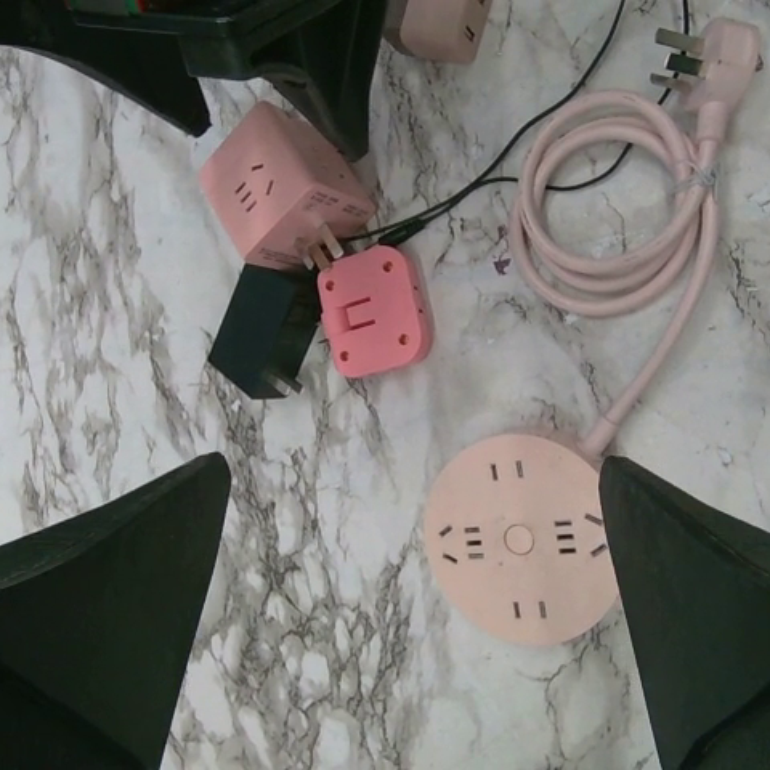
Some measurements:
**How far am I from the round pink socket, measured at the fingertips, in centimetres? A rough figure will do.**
16 centimetres

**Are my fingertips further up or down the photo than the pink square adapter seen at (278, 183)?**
down

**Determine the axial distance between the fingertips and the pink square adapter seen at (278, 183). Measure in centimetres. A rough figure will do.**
20 centimetres

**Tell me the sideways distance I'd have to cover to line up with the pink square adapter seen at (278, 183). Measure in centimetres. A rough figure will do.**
left 7 centimetres

